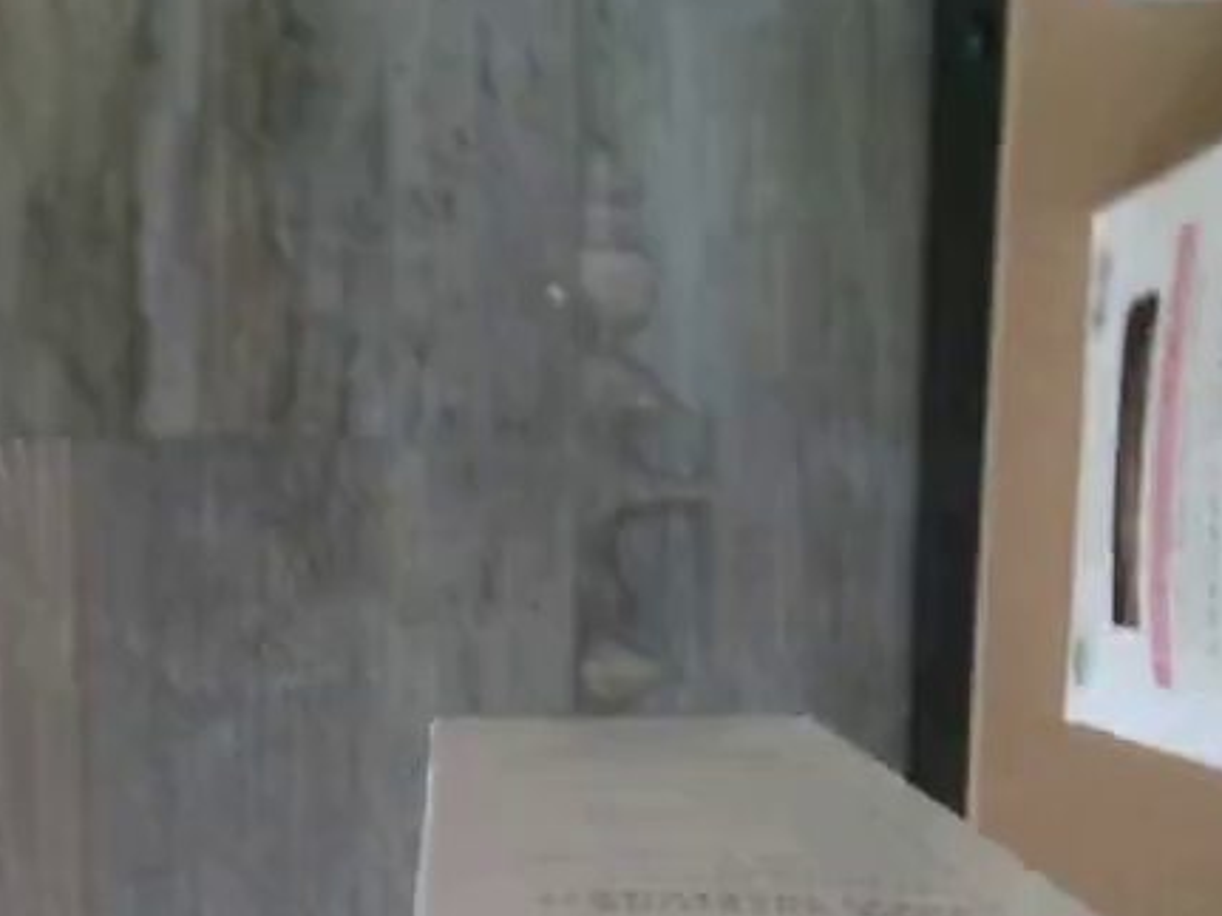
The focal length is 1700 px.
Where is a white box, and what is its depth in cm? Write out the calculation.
Location: (1158, 642)
Edge pixels: (1158, 182), (1158, 750)
Size in pixels = 750 - 182 = 568 px
Physical size ≈ 12.0 cm
Distance = focal length * physical size / size in pixels = 1700 * 12.0 / 568 = 35.9 cm
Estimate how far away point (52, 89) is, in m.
0.484
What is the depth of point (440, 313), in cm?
48.3
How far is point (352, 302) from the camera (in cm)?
48.4
